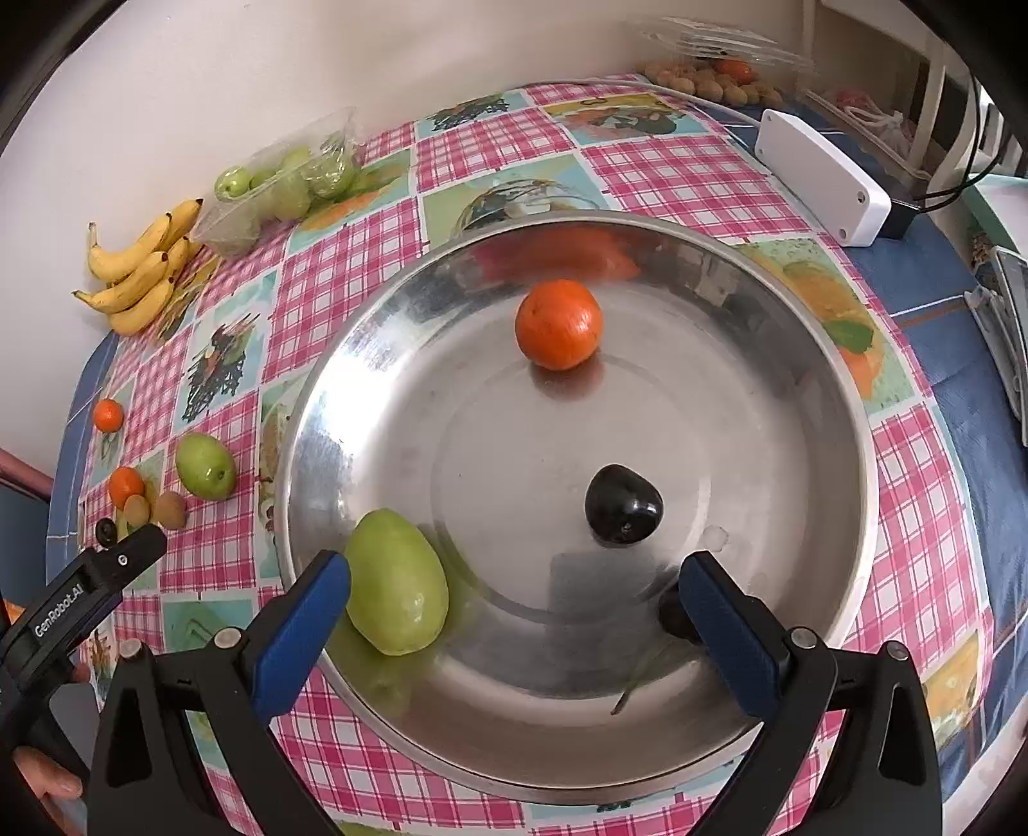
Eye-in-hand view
How wide is the orange at pixel (558, 323) where the fingers would close on it? [centimeters]
=> 3.5 cm.
Find the depth of the orange at pixel (558, 323). [centimeters]
=> 14.5 cm.
What is the distance between the camera and the green mango at pixel (398, 605)? [centimeters]
=> 11.7 cm.
